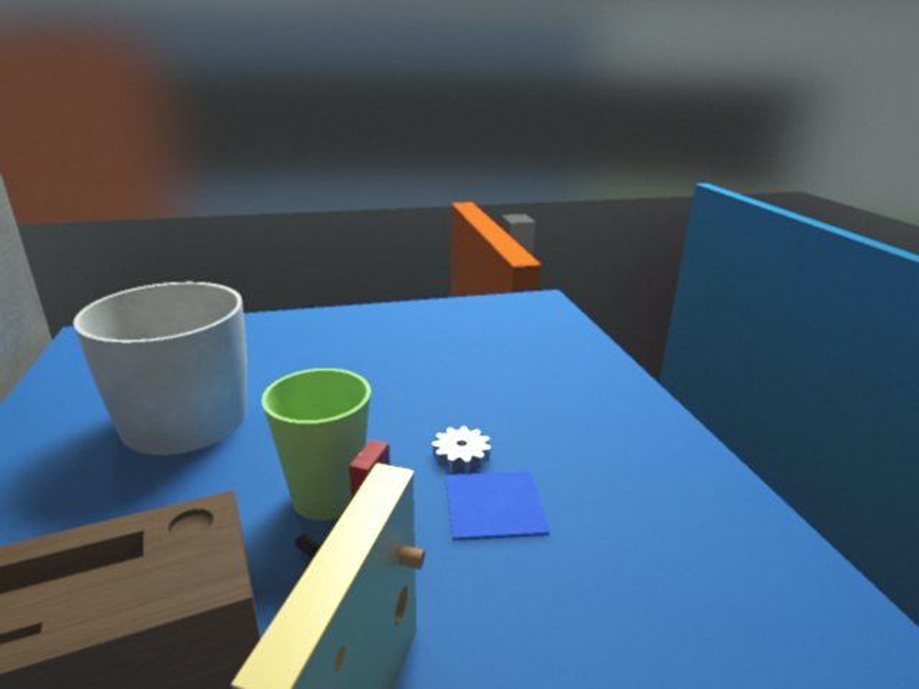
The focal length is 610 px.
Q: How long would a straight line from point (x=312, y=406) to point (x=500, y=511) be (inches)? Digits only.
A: 7.6
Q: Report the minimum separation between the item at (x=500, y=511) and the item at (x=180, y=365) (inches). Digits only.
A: 9.2
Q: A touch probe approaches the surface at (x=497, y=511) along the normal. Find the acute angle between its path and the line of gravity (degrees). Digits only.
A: 0
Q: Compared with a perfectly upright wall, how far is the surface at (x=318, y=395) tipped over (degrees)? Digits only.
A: 7
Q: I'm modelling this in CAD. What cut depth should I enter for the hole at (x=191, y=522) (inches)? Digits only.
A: 0.2
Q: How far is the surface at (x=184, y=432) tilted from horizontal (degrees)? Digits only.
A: 82
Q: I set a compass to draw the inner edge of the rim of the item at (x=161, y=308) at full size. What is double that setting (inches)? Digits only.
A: 5.7
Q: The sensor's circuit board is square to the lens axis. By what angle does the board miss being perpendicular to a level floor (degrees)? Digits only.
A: 26
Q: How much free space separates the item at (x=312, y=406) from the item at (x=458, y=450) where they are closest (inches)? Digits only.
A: 3.0
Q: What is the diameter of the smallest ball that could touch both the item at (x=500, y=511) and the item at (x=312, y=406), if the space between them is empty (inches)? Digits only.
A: 3.1
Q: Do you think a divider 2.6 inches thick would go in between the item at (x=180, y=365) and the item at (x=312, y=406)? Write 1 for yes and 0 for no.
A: 1
